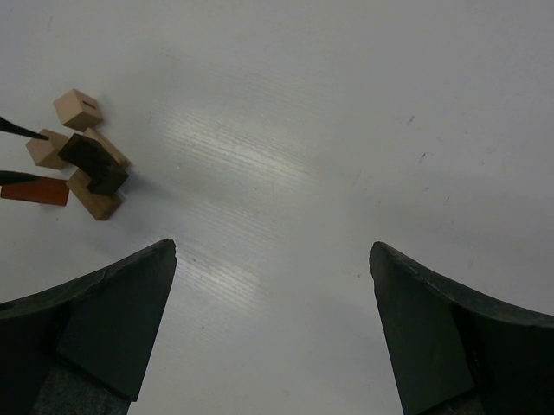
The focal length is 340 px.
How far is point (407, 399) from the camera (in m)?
0.104
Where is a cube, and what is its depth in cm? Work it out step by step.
Position in the image: (78, 110)
Opposite edges: (60, 120), (95, 101)
Apparent span = √((95 − 60)² + (120 − 101)²) = 40 px
True span ≈ 4.3 cm
Distance from the camera = focal length × true span / apparent span = 340 × 4.3 / 40 = 36.5 cm
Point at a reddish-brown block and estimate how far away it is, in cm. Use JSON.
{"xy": [47, 190], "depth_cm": 37.5}
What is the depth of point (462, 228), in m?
0.295
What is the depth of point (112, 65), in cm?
38.5
